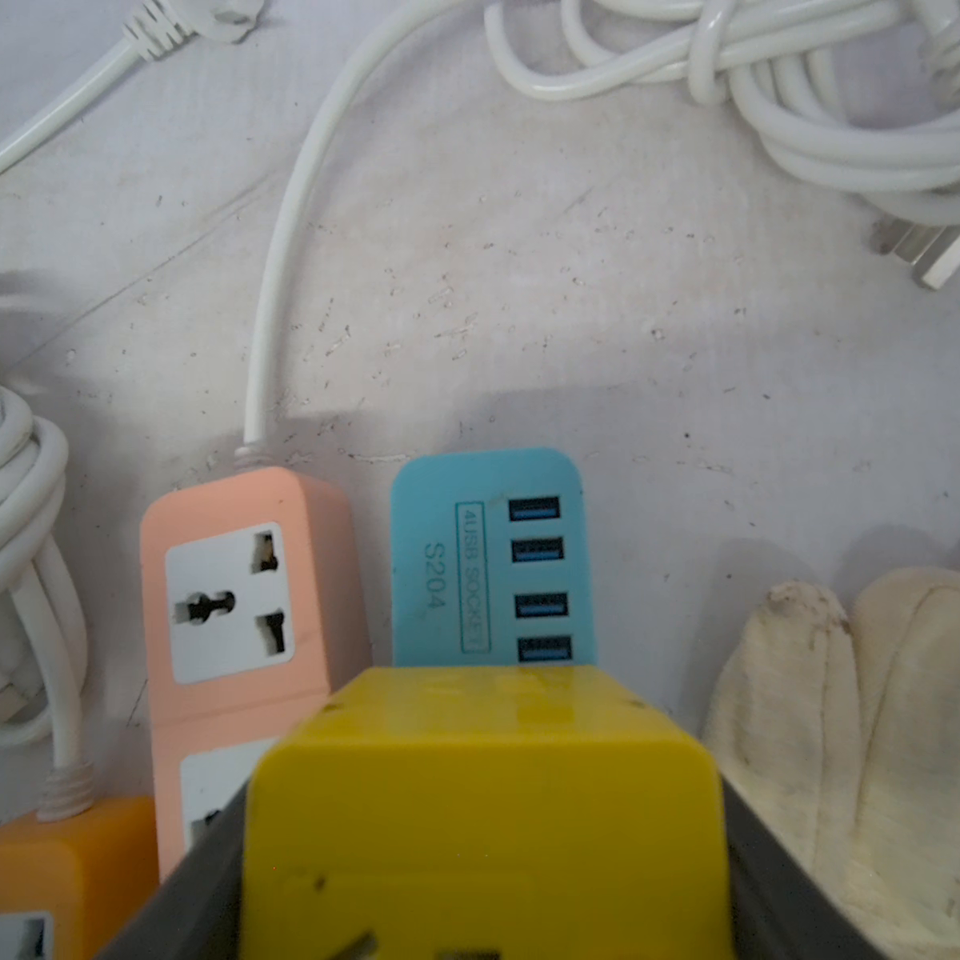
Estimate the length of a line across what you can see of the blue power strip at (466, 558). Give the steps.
Real size ≈ 4.9 cm
Edges: (392, 560), (587, 555)
Apparent size = √((587 - 392)² + (560 - 555)²) = 195 px
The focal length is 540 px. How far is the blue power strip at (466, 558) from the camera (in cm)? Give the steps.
Depth = focal length · real size / apparent size = 540 · 4.9 / 195 = 13.6 cm
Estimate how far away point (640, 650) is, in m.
0.151
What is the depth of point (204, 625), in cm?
14.2
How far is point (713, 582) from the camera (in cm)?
15.2
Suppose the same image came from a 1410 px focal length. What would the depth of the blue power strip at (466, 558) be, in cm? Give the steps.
Depth = focal length · real size / apparent size = 1410 · 4.9 / 195 = 35.4 cm
